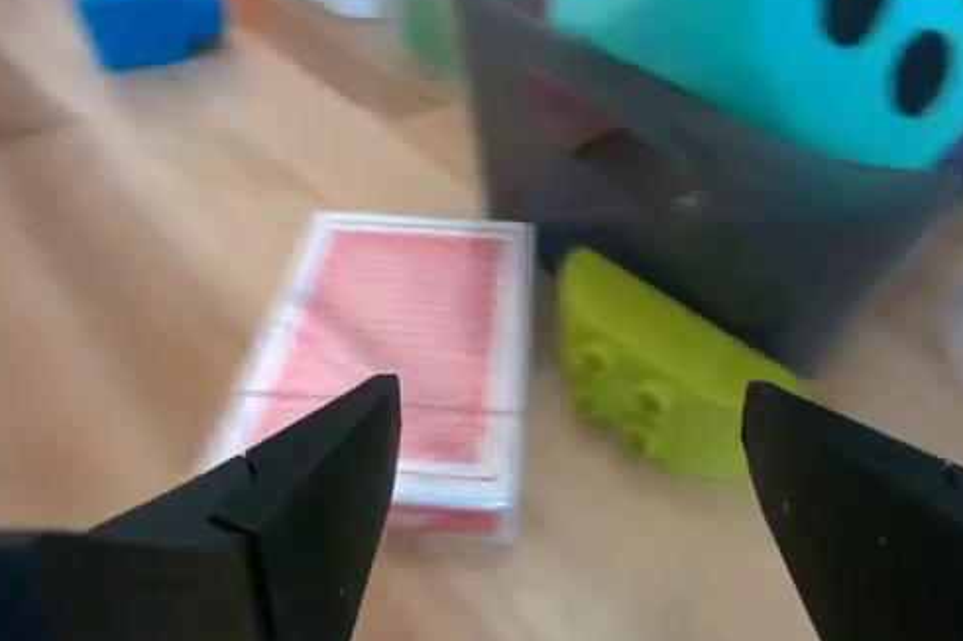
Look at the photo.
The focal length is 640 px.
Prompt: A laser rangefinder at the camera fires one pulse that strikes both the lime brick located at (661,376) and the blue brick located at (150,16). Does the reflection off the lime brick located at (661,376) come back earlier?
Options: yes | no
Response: yes

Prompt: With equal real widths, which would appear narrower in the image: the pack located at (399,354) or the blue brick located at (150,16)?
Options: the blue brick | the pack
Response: the blue brick

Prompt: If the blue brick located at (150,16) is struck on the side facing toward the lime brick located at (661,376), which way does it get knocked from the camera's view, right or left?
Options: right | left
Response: left

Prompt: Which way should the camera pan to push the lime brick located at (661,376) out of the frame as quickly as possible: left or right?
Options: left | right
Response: left

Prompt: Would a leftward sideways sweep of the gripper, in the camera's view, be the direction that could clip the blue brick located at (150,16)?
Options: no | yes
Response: yes

